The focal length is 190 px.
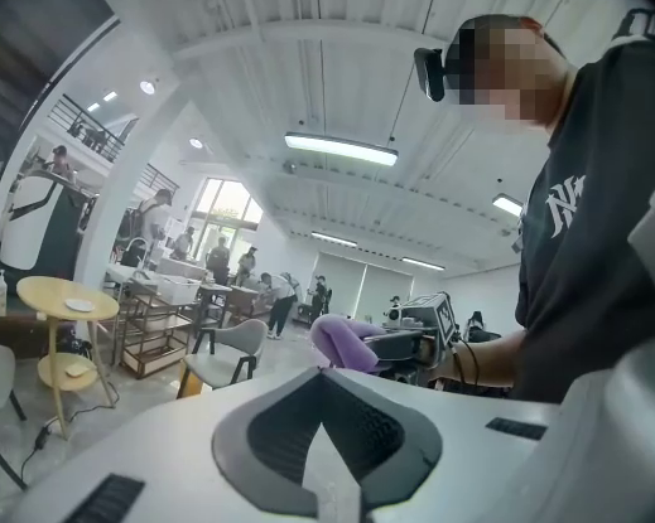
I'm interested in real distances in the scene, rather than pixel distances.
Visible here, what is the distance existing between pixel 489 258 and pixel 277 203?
16.115 feet

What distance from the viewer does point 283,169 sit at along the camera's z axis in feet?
8.701

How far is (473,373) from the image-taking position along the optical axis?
0.780ft

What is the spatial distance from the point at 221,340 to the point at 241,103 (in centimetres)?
241.4

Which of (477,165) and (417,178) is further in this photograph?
(417,178)

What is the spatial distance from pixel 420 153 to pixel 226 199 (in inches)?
157.43

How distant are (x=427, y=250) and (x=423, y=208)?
1769 millimetres

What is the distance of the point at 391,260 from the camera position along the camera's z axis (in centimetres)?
452.4

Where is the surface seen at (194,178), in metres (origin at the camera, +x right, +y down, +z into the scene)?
(-3.077, -1.988, 3.721)

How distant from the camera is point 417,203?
252.5 centimetres

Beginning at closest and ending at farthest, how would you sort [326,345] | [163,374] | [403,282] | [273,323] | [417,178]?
1. [326,345]
2. [163,374]
3. [417,178]
4. [273,323]
5. [403,282]

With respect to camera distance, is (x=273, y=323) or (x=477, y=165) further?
(x=273, y=323)

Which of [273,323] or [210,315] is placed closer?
[210,315]

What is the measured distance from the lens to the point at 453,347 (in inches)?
9.60

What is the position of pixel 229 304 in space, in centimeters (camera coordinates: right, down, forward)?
(-180.4, 78.0, 318.7)

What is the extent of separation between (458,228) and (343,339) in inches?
145.08

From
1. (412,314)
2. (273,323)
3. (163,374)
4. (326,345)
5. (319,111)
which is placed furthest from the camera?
(273,323)

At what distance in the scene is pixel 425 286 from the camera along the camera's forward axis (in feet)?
14.756

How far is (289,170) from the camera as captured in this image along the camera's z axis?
2562 mm

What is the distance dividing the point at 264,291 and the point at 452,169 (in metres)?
3.808

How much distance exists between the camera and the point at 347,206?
345.8cm

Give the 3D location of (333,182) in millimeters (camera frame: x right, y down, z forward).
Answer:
(91, -1117, 2567)

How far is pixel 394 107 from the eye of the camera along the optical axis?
1426 millimetres
